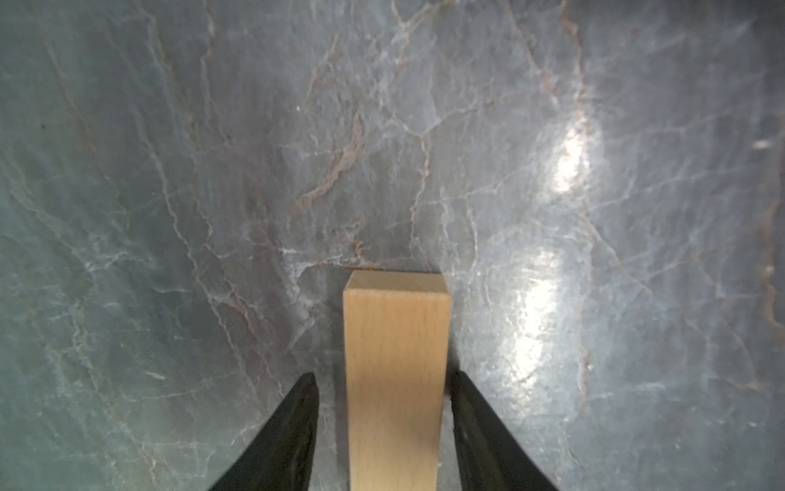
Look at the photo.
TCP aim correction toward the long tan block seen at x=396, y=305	Right: 0.00 m, up: 0.04 m
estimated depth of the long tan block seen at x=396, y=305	0.08 m
